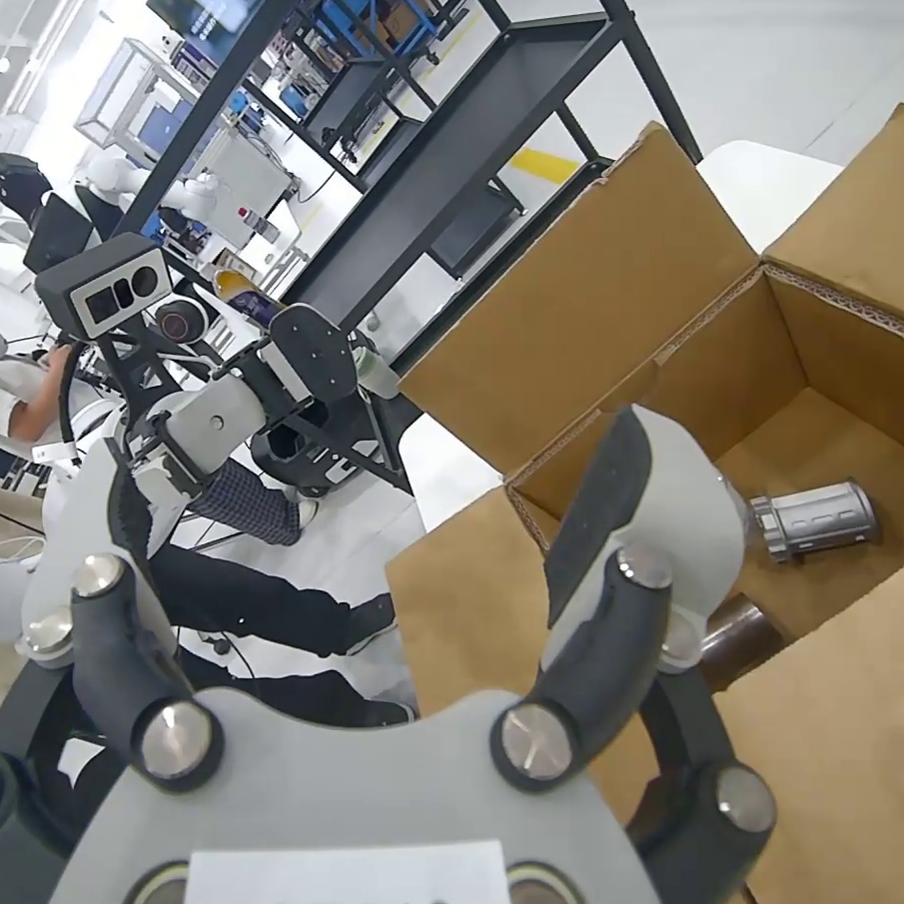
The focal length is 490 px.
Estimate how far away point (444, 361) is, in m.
0.326
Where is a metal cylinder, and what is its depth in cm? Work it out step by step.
Position in the image: (830, 516)
Opposite edges: (762, 532), (871, 505)
Size in pixels = √((871 - 762)² + (532 - 505)²) = 112 px
Physical size ≈ 6.7 cm
Distance from the camera = focal length · physical size / size in pixels = 490 · 6.7 / 112 = 29.3 cm
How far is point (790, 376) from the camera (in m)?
0.367
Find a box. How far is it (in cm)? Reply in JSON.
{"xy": [870, 352], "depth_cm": 26.6}
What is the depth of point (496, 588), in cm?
32.9
